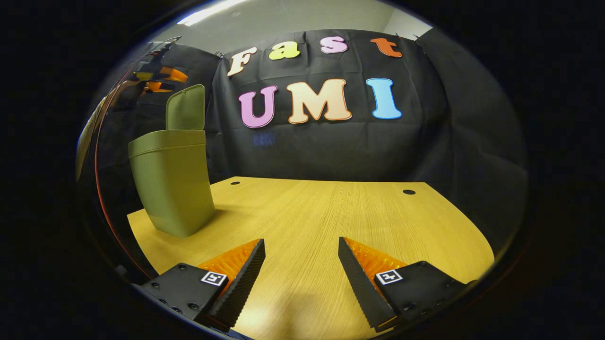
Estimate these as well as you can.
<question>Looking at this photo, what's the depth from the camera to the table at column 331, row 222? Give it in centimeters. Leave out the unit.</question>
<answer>38.4</answer>
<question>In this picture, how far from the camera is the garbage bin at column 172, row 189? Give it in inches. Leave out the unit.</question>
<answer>10.4</answer>
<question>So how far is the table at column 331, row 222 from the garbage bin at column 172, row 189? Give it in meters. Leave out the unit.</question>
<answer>0.400</answer>
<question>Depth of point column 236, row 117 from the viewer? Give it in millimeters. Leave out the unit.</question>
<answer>923</answer>
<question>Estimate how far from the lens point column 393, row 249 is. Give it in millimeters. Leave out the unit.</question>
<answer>246</answer>
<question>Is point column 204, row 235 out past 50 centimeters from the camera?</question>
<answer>no</answer>
